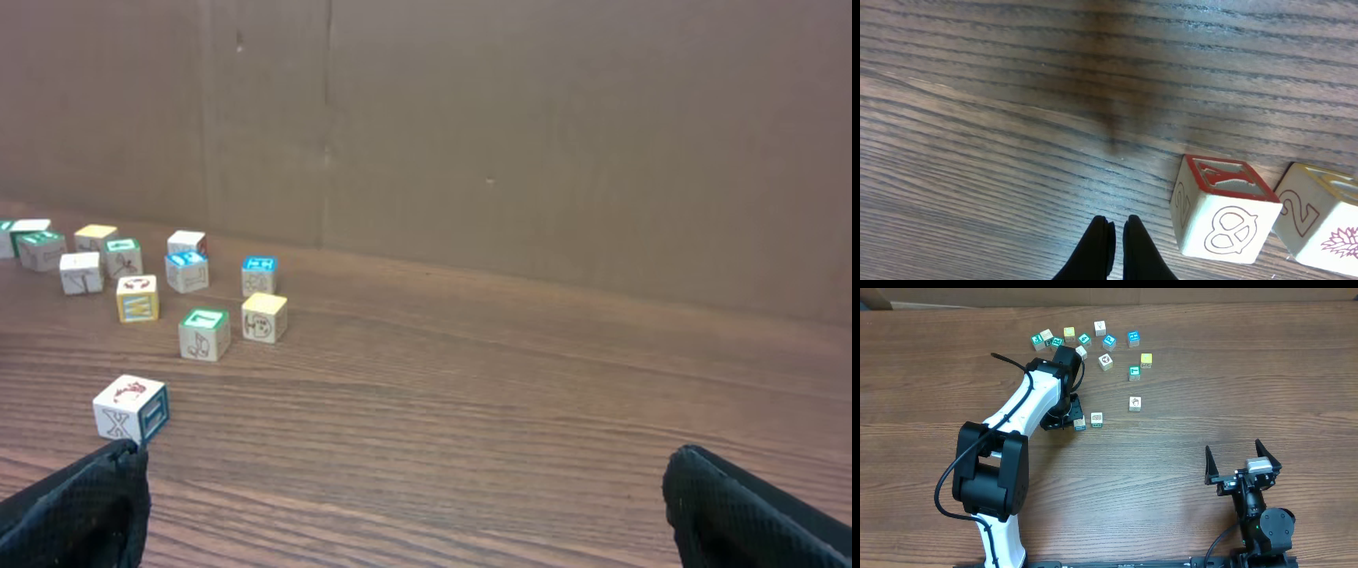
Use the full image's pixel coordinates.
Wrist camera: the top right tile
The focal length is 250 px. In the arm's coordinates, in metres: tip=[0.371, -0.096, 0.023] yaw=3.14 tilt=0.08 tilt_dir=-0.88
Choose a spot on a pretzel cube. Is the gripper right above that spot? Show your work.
Pretzel cube: at (1221, 209)
Going straight down, the gripper lands at: (1111, 184)
Gap right in the image ≈ 0.041 m
Gap up in the image ≈ 0.011 m (measured in the arm's xy plane; from this camera angle, the point appears below the landing spot)
Image right, in the arm's axes = (cos(yaw), sin(yaw)) = (cos(3.14), sin(3.14)) = (-1.000, 0.002)
Image up, in the arm's axes = (-sin(yaw), cos(yaw)) = (-0.002, -1.000)
Move = gap right × image right + gap up × image up = 0.041 × (-1.000, 0.002) + 0.011 × (-0.002, -1.000) = (-0.041, -0.011) m
New position = tip + move = (0.371, -0.096) + (-0.041, -0.011) = (0.330, -0.107) m
Length of the move = √((-0.041)² + (-0.011)²) = 0.042 m
Lined up (within 0.02 m)? 0.042 ≥ 0.02, so no
